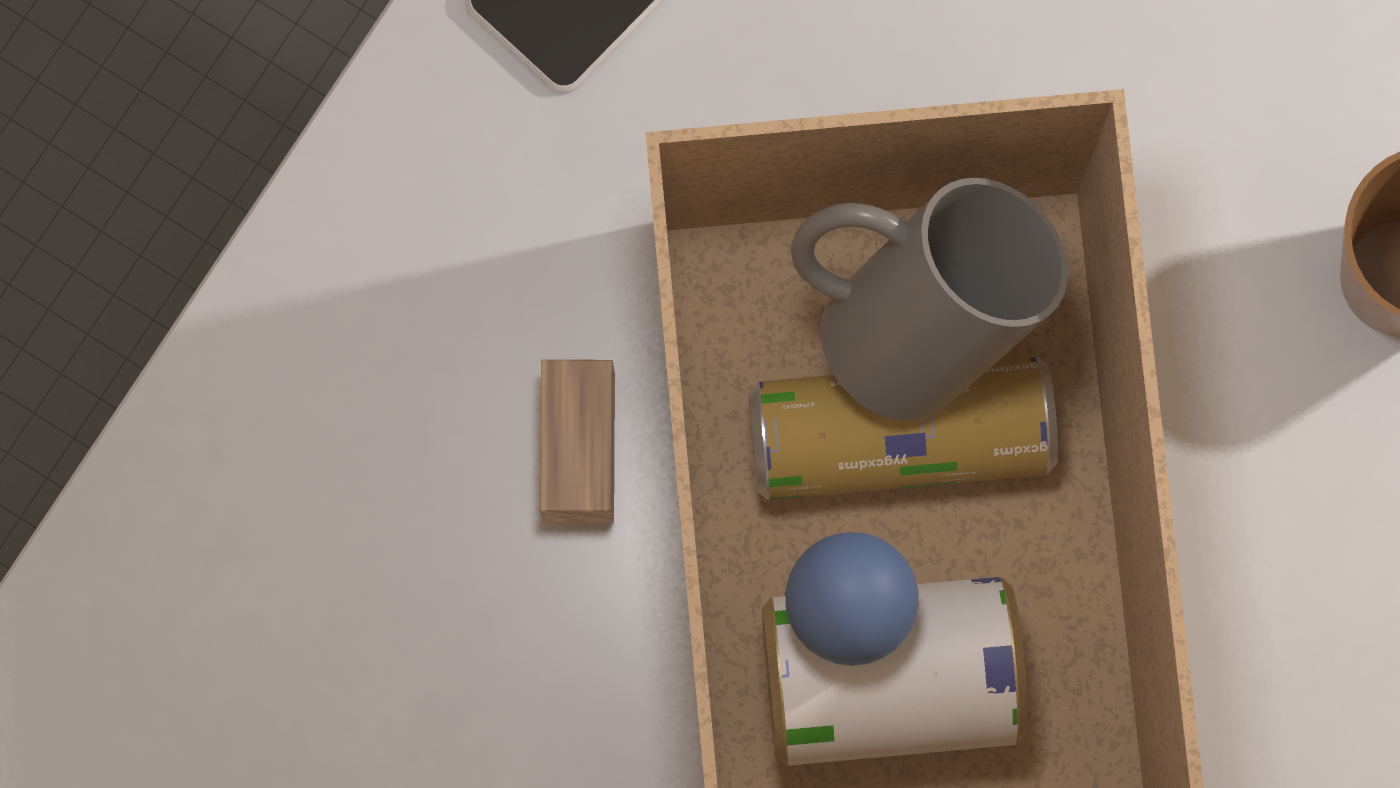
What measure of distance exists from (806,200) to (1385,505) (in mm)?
297

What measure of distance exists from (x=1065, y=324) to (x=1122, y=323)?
11.8 centimetres

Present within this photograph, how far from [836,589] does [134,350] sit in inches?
37.35

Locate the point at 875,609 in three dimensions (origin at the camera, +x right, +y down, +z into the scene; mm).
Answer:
(73, 90, 1580)

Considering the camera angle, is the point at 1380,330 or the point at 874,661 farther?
the point at 1380,330

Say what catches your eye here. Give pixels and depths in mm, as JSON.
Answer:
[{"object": "ball", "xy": [851, 598], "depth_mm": 1578}, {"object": "block", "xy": [577, 440], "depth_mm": 1685}]

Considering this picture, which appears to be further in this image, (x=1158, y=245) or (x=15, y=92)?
(x=15, y=92)

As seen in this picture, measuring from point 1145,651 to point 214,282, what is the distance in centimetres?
45.8

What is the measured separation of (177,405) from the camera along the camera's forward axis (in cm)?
172.5

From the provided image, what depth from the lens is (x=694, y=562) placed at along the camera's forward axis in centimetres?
153.9

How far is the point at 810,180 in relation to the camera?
1.661m

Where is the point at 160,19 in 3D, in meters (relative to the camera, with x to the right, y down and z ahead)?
(-0.352, -0.244, 2.462)

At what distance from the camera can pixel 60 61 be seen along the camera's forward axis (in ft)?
8.062

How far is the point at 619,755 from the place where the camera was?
1.695 meters

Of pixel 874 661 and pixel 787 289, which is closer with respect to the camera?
pixel 874 661

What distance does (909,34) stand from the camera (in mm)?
1753

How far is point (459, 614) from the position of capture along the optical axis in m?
1.707

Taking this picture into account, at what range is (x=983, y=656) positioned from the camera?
1.624 m
